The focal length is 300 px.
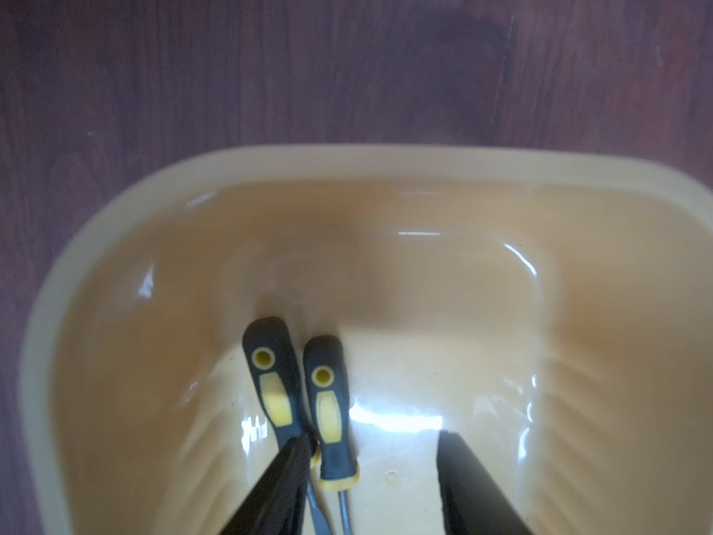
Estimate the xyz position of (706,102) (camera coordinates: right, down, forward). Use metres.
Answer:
(0.147, -0.065, 0.117)

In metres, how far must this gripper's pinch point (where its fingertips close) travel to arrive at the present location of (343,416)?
0.031

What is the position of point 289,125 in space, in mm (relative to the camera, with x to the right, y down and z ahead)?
(-25, -50, 117)

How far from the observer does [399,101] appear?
115 mm

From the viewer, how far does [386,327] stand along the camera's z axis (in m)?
0.127

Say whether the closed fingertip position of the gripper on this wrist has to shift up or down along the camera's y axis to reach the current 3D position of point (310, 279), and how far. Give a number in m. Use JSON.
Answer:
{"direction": "up", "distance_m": 0.048}

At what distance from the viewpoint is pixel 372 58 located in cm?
11.3

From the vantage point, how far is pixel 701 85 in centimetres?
11.6

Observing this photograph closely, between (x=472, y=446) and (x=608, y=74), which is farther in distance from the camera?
(x=472, y=446)

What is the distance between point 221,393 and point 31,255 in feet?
0.287

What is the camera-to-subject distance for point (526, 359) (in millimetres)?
132

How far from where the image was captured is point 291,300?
12.4 cm

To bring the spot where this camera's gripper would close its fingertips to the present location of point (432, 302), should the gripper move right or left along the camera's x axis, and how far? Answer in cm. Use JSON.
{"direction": "right", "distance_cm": 2.6}

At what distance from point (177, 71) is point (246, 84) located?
2.4cm

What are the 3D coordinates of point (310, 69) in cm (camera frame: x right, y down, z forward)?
(-1.7, -6.9, 11.3)

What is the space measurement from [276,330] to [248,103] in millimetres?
81

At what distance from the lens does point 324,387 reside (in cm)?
11.6

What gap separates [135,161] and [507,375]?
174 mm

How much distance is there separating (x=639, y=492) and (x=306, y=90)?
0.172 meters

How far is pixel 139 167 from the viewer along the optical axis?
0.389 feet

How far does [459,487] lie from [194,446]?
95 mm

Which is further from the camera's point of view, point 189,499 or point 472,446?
point 472,446

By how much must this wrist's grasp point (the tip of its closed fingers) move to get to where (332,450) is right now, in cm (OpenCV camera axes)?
(-1.6, 1.9, 2.9)

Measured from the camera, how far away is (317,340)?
0.400 feet
